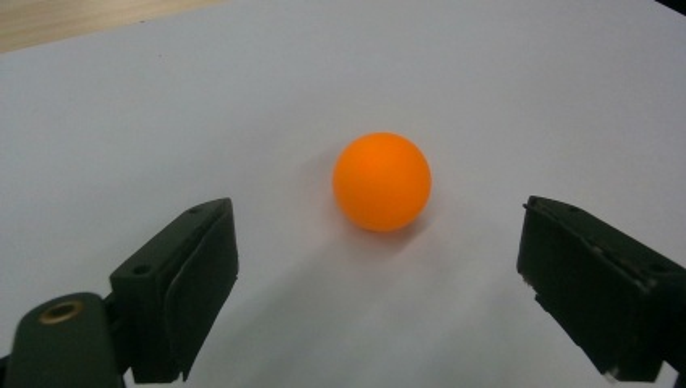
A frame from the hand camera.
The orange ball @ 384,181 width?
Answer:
38mm
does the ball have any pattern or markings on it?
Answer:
no, it looks smooth and plain
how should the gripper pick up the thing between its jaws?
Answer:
close gently around its sides
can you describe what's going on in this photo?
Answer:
a small orange ball sits on a plain white surface, with two dark gripper jaws open on either side of it. a strip of light wood shows in the top left corner. nothing is being held yet.
